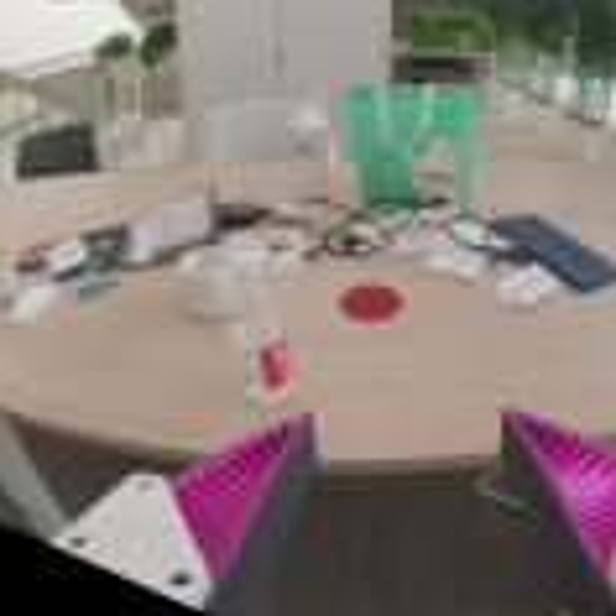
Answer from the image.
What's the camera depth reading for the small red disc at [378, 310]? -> about 635 mm
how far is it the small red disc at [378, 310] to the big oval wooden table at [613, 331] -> about 336 mm
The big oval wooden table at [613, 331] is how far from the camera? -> about 527 mm
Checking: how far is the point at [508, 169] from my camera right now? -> about 1122 mm
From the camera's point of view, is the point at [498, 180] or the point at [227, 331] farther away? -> the point at [498, 180]
